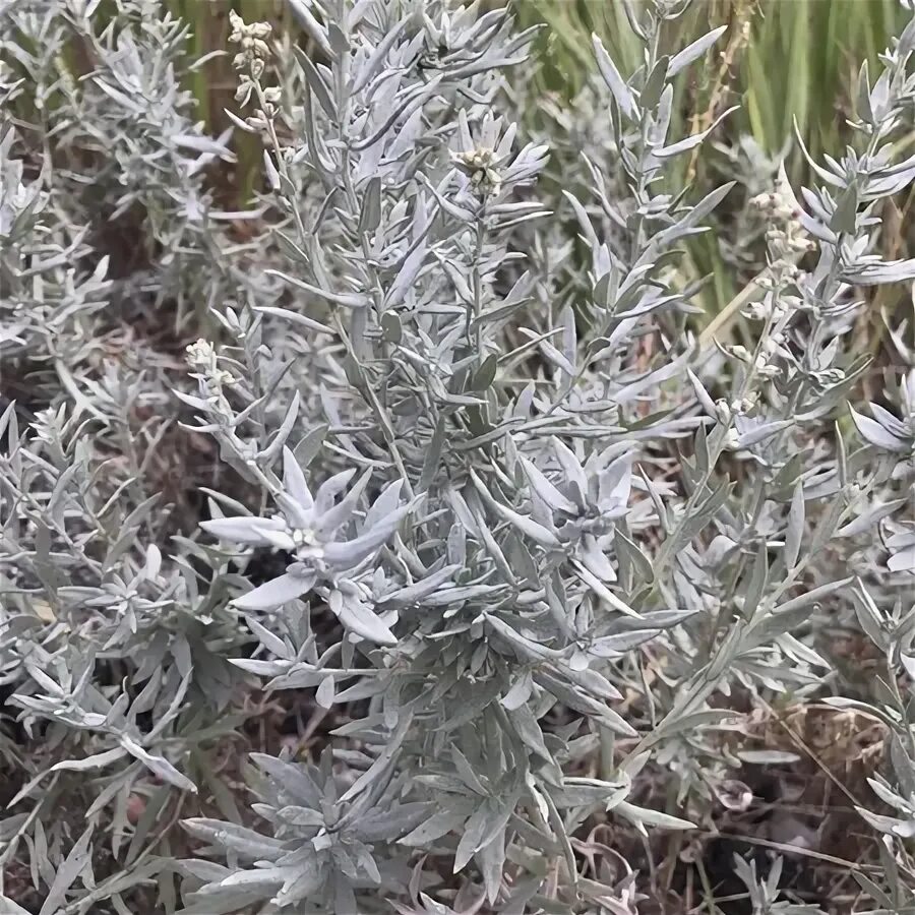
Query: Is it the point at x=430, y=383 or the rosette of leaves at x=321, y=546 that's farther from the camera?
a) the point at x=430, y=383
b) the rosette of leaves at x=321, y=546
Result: a) the point at x=430, y=383
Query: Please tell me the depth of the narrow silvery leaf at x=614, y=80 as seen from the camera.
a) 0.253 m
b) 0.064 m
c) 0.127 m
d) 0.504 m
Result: d) 0.504 m
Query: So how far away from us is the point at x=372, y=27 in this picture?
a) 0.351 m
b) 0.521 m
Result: b) 0.521 m
